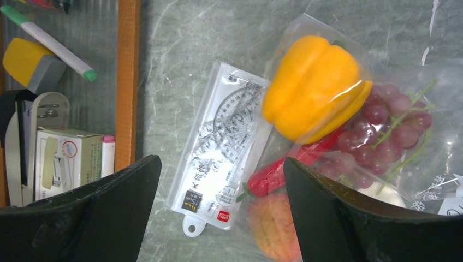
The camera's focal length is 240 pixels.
**I'm about to grab the yellow bell pepper. How wide is it? Round it. Reply in plain English.**
To fit around the yellow bell pepper, the fingers should spread 7cm.

**Camera-to-yellow bell pepper range? Round it. Reply in plain English.**
The camera sees the yellow bell pepper at a depth of 17cm.

